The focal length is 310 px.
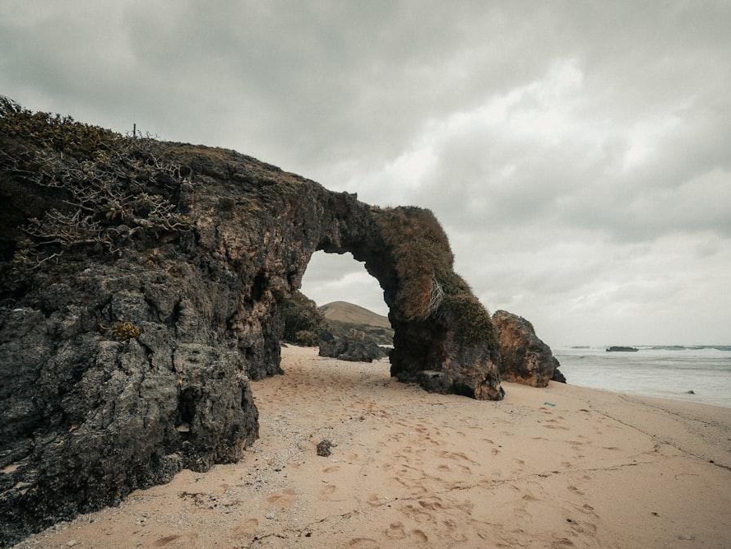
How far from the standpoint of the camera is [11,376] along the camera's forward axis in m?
4.60

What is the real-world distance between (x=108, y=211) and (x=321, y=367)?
41.1 ft

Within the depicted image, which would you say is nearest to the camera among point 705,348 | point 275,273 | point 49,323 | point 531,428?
point 49,323

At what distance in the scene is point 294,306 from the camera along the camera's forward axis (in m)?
32.0

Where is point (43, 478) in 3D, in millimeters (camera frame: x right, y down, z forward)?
(-3660, 2337, 3801)

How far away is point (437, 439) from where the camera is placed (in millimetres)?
6944

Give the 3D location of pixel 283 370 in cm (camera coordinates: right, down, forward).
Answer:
(-365, 435, 1436)

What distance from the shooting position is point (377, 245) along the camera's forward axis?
1551 cm

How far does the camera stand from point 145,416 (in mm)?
4626

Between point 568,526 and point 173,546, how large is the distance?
4878mm

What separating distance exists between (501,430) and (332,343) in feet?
60.3

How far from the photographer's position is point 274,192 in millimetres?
11140

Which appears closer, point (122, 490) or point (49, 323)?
point (122, 490)

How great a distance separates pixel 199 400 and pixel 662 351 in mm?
84189

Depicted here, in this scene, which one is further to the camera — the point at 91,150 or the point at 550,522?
the point at 91,150

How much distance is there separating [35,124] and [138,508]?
31.7ft

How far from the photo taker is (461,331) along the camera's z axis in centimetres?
1206

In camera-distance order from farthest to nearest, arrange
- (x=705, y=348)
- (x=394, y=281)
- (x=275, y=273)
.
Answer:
(x=705, y=348) → (x=394, y=281) → (x=275, y=273)

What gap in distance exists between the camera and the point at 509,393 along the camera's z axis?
12540 millimetres

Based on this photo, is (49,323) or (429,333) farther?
(429,333)

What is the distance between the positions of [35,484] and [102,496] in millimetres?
666

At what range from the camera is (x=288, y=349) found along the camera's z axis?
25.2 meters

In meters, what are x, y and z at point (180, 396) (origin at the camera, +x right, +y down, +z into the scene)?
(-2.99, 1.99, 5.29)
